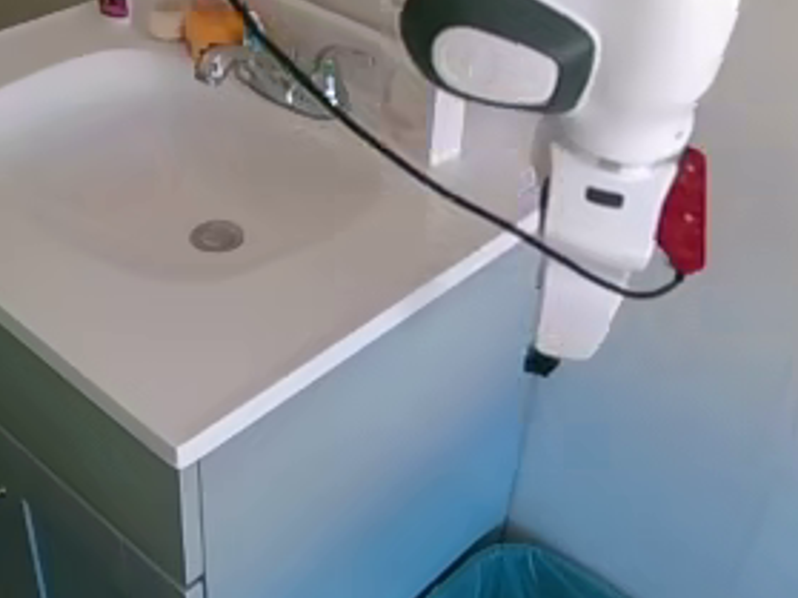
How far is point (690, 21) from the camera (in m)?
0.572
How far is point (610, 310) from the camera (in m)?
0.653
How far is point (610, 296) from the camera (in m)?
0.649
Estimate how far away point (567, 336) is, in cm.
67.2
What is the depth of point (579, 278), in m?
0.649
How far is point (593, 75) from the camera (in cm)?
60.1
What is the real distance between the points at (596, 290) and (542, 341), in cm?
5.2
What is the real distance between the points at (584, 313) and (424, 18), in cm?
19.7
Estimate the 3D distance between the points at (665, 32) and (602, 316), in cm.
17.1
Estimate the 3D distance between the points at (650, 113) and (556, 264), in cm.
10.1
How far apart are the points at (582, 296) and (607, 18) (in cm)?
16.3
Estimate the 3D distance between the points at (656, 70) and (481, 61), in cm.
9.1
